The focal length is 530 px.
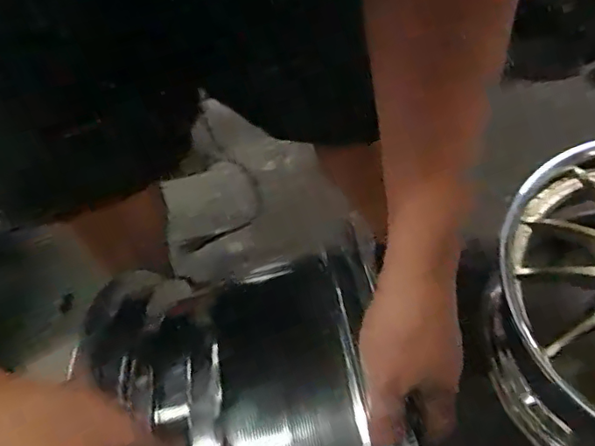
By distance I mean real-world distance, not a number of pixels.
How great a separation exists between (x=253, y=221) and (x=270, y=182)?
9.2cm

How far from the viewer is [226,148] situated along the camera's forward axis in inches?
45.99

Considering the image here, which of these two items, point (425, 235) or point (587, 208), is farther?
point (587, 208)

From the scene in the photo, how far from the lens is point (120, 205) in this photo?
0.762 m

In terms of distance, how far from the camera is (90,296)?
0.713 meters

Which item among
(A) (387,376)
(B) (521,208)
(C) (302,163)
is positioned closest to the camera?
(A) (387,376)

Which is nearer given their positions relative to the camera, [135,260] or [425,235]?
[425,235]

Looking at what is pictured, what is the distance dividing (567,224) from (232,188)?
676 mm

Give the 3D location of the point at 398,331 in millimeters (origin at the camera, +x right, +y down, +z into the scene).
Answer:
(66, 70, 337)

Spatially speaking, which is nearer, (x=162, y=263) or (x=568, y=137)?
(x=162, y=263)

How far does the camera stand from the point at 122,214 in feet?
2.498

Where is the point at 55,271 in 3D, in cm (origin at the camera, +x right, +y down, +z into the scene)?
(-28.3, 5.9, 70.2)

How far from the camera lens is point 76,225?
2.391 feet

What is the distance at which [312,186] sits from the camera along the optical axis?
1149 millimetres

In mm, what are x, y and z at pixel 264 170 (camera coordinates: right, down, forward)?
(-63, -113, 1168)

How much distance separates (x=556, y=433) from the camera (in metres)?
0.756

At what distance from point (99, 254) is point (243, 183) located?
46.4 cm

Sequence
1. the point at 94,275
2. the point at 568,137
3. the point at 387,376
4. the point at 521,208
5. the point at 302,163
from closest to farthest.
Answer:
the point at 387,376 → the point at 94,275 → the point at 521,208 → the point at 302,163 → the point at 568,137

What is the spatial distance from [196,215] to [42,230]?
459mm

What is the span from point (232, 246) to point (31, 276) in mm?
488

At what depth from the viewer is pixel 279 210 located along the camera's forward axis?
1.153 m

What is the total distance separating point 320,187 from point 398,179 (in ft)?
2.631

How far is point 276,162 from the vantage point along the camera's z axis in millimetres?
1168
